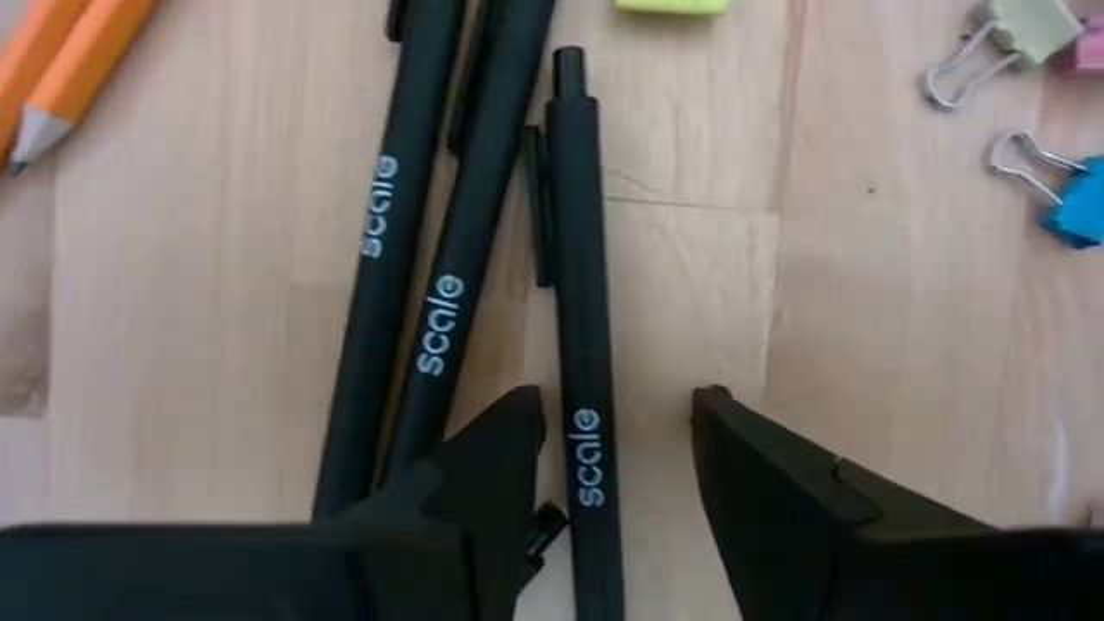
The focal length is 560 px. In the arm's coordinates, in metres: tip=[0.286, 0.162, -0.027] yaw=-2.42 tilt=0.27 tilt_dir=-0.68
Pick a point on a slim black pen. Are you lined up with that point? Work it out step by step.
Slim black pen: pixel (564, 164)
Where the gripper would land: (608, 409)
Offset right in the picture ≈ -0.008 m
Offset up in the picture ≈ 0.044 m
Picture right, in the arm's axes = (cos(yaw), sin(yaw)) = (cos(-2.42), sin(-2.42)) = (-0.751, -0.661)
Picture up, in the arm's axes = (-sin(yaw), cos(yaw)) = (0.661, -0.751)
Move = offset right · picture right + offset up · picture up = -0.008 · (-0.751, -0.661) + 0.044 · (0.661, -0.751) = (0.035, -0.028) m
New position = tip + move = (0.286, 0.162) + (0.035, -0.028) = (0.321, 0.134) m
Length of the move = √(0.035² + (-0.028)²) = 0.045 m
Lined up (within 0.02 m)? 0.045 ≥ 0.02, so no
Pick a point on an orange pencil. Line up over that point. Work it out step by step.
Orange pencil: pixel (81, 75)
Where the gripper would land: (608, 409)
Offset right in the picture ≈ -0.087 m
Offset up in the picture ≈ 0.060 m
Picture right, in the arm's axes = (cos(yaw), sin(yaw)) = (cos(-2.42), sin(-2.42)) = (-0.751, -0.661)
Picture up, in the arm's axes = (-sin(yaw), cos(yaw)) = (0.661, -0.751)
Move = offset right · picture right + offset up · picture up = -0.087 · (-0.751, -0.661) + 0.060 · (0.661, -0.751) = (0.105, 0.012) m
New position = tip + move = (0.286, 0.162) + (0.105, 0.012) = (0.391, 0.174) m
Length of the move = √(0.105² + 0.012²) = 0.106 m
Lined up to begin with (within 0.02 m)? 0.106 ≥ 0.02, so no
